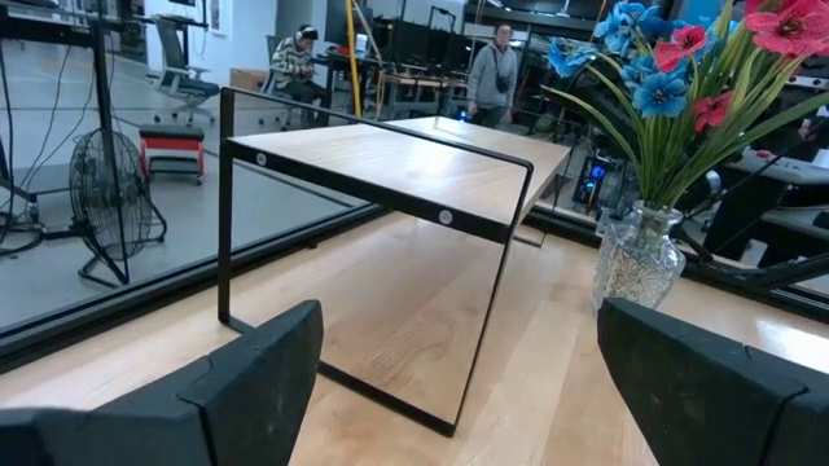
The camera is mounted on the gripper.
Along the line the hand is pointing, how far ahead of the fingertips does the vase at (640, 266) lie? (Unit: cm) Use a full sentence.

Along the tool axis, the vase at (640, 266) sits beyond the tool tip by 27.6 centimeters.

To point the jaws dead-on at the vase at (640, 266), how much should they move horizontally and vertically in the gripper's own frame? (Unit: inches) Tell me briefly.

Shift 8.1 inches to the right and 4.3 inches down.

